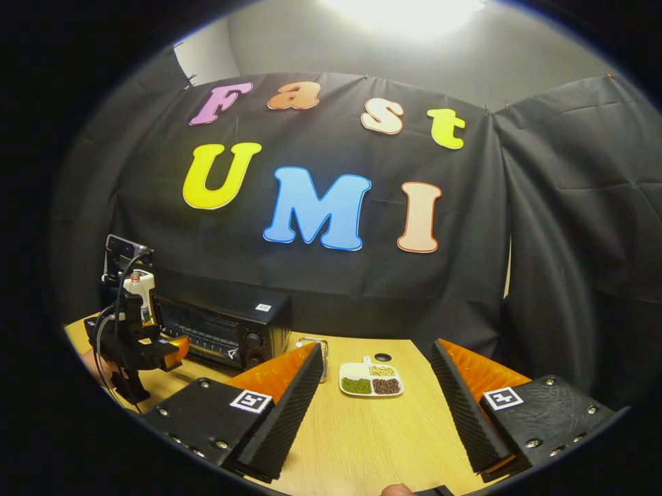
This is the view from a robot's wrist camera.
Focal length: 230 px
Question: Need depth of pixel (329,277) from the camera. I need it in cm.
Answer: 74.0 centimetres

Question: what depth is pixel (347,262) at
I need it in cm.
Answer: 74.0 centimetres

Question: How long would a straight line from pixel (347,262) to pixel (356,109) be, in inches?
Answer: 28.0 inches

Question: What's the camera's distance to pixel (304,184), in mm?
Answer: 746 millimetres

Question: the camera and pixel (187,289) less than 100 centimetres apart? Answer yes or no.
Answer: yes

